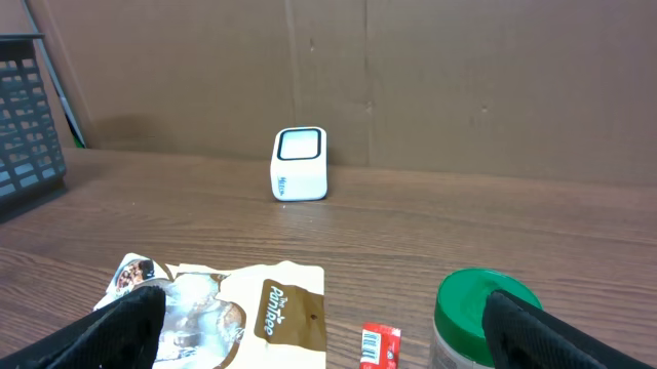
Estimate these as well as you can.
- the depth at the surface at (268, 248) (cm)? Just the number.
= 43.4
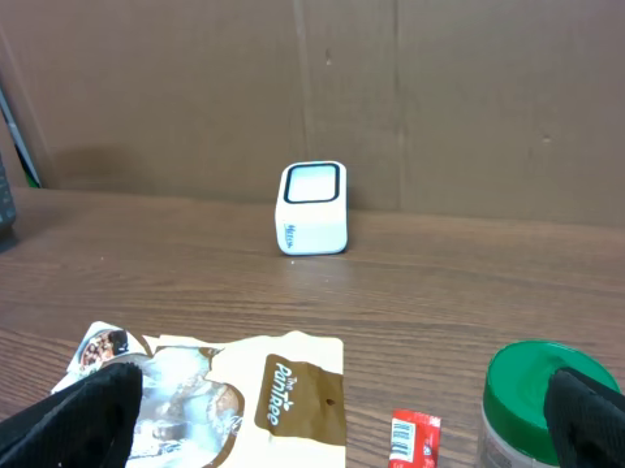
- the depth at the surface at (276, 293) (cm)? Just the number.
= 47.4
